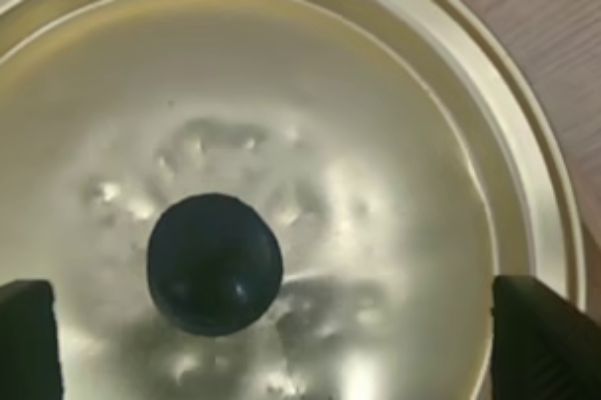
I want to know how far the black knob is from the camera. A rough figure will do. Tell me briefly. The black knob has a depth from the camera of 0.14 m.
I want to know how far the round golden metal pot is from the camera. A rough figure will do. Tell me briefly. The round golden metal pot has a depth from the camera of 0.18 m.
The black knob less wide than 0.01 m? no
